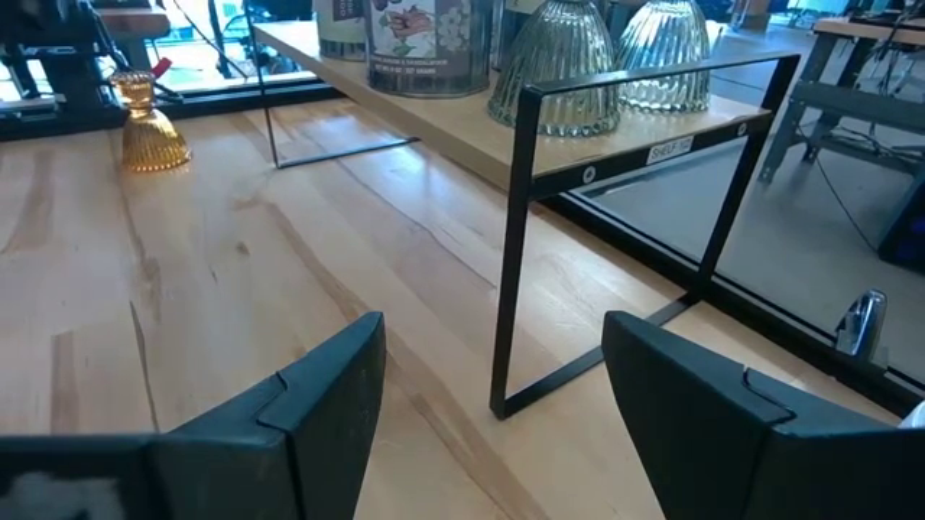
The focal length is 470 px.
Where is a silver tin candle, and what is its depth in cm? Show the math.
Position in the image: (428, 35)
Opposite edges: (369, 49), (489, 49)
Apparent size = 489 − 369 = 120 px
Real size ≈ 6.7 cm
Distance from the camera = focal length × real size ÷ apparent size = 470 × 6.7 ÷ 120 = 26.2 cm
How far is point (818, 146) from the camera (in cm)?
248.9
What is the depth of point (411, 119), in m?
0.243
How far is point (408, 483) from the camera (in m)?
0.232
